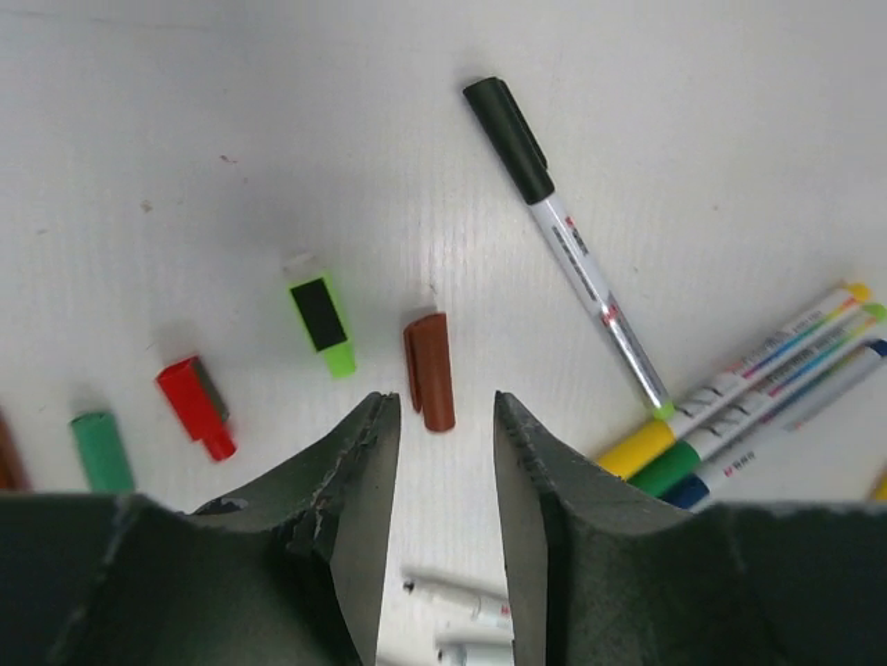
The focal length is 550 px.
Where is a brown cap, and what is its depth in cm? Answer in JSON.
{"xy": [426, 340], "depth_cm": 18.0}
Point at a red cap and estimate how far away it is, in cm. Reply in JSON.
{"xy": [186, 385], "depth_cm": 16.5}
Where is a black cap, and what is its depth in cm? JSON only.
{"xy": [491, 100], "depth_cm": 16.6}
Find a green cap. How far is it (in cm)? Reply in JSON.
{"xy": [103, 457], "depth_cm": 16.9}
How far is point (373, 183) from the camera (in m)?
0.174
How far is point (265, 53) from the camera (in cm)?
15.8
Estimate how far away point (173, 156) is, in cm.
15.9
